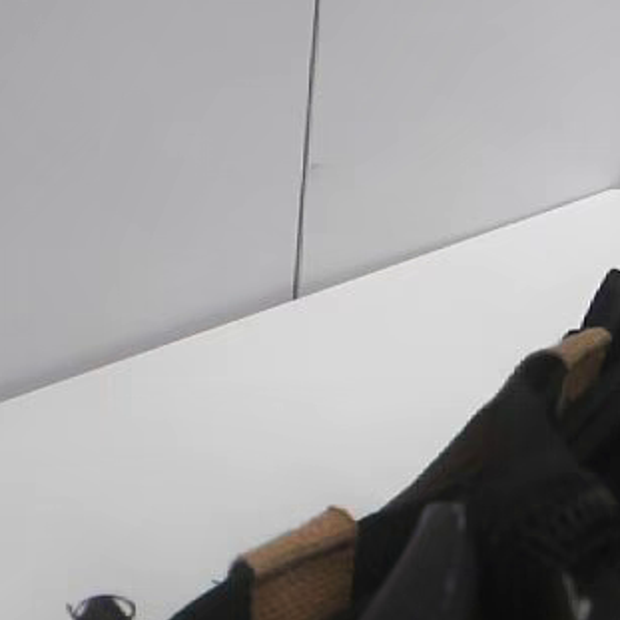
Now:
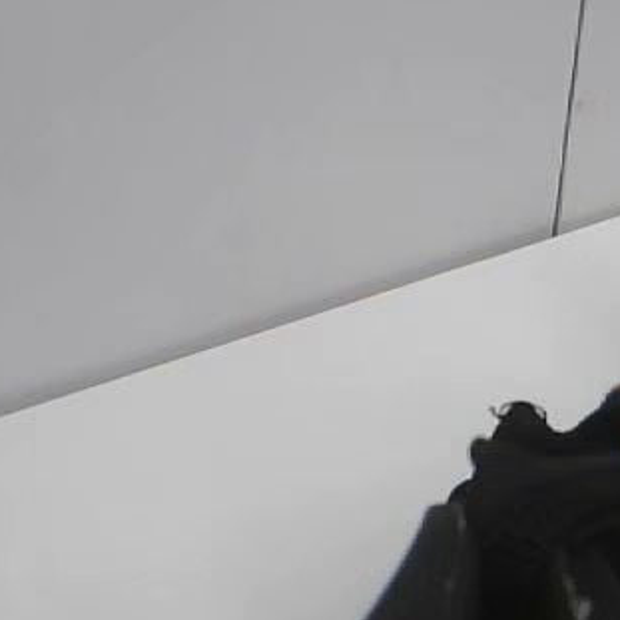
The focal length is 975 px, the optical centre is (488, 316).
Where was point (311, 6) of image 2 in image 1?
[4, 60]
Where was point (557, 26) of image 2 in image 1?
[285, 87]
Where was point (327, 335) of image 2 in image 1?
[37, 417]
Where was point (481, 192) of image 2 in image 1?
[213, 255]
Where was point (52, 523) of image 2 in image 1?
out of view
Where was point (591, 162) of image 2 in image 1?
[329, 223]
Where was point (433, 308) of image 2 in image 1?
[162, 380]
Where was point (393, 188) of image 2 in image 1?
[112, 253]
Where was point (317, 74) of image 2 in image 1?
[14, 132]
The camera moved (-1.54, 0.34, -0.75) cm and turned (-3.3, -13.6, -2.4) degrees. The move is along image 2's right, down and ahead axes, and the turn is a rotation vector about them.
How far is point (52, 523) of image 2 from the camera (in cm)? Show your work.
In image 1: out of view, so can't triangulate
Depth by eye ≈ 43.4 cm
